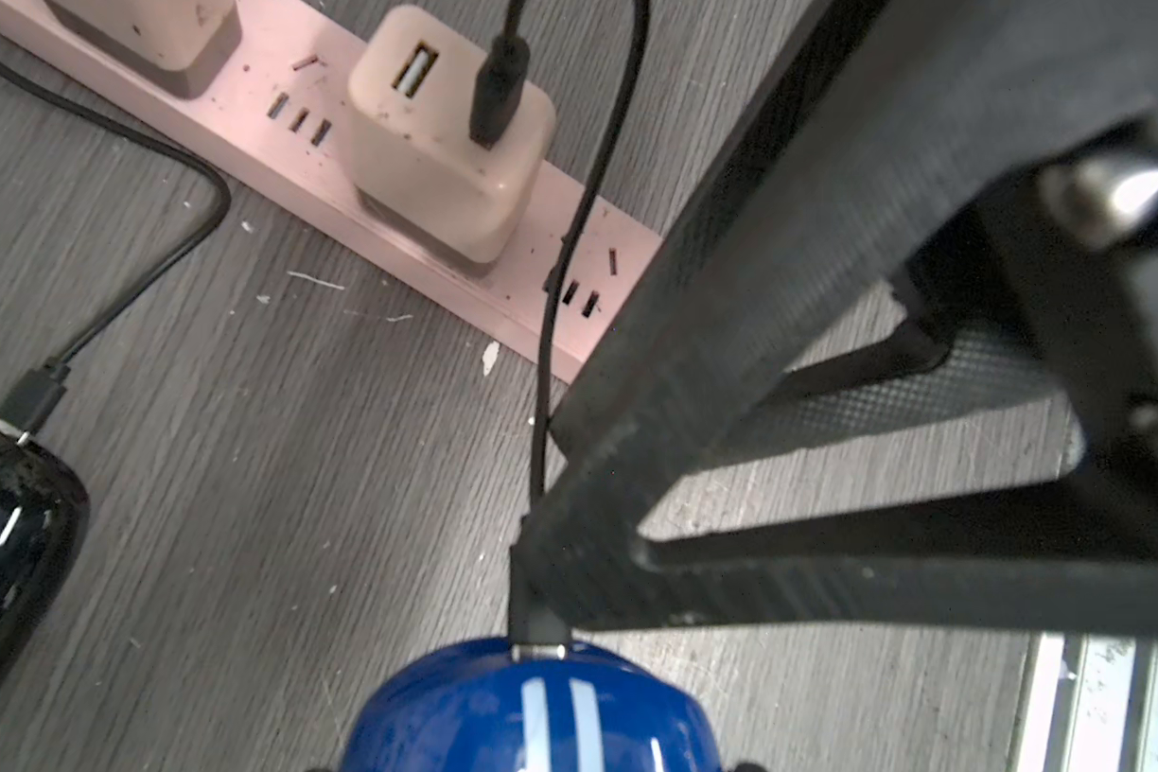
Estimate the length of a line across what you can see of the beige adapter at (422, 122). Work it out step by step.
Actual span ≈ 4.5 cm
Edge pixels: (350, 75), (530, 192)
Span in the image = sqrt((530 - 350)^2 + (192 - 75)^2) = 215 px
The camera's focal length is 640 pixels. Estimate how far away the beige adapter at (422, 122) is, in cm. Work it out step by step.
Depth = focal length * actual span / span in the image = 640 * 4.5 / 215 = 13.4 cm
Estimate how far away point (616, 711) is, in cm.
7.4
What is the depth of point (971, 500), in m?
0.063
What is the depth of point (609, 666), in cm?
7.9
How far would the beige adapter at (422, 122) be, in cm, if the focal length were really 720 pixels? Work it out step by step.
Depth = focal length * actual span / span in the image = 720 * 4.5 / 215 = 15.1 cm
